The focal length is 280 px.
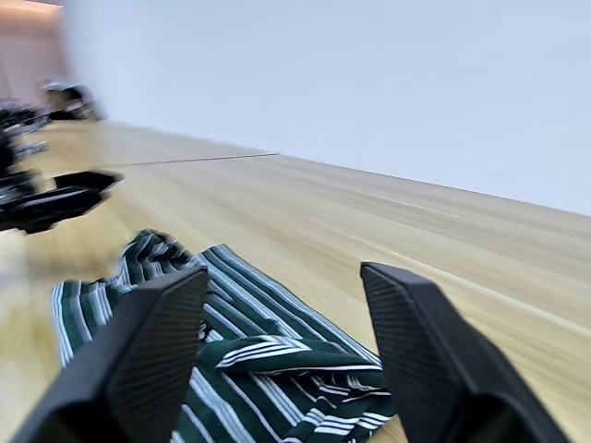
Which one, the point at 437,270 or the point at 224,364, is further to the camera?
the point at 437,270

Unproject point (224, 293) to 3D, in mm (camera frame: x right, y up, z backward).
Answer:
(-68, -56, -281)

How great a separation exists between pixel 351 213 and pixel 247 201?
197 millimetres

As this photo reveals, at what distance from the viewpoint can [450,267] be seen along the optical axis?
32.5 cm

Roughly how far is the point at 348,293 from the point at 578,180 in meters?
0.471

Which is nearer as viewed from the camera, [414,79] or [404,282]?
[404,282]

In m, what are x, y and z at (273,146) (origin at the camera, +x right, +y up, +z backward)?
(-0.060, 0.296, -0.905)

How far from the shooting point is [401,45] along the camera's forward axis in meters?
0.561

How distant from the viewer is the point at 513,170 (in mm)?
512

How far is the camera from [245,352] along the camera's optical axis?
0.201 m

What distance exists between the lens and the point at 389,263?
0.344m

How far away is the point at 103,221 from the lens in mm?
445

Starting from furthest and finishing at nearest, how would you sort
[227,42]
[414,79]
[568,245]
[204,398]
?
[227,42] > [414,79] > [568,245] > [204,398]

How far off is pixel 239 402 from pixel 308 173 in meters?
0.593

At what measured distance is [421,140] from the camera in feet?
1.970

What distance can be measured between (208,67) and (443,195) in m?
0.865

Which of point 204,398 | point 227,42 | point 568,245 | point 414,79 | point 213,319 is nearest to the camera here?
point 204,398

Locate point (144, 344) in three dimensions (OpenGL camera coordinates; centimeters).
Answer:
(-3.2, -2.3, -6.1)

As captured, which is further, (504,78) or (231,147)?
(231,147)

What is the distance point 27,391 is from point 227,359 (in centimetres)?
14.3

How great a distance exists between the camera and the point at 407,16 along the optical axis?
0.535m

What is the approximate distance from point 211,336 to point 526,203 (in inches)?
23.45

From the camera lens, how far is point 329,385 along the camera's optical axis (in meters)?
0.189
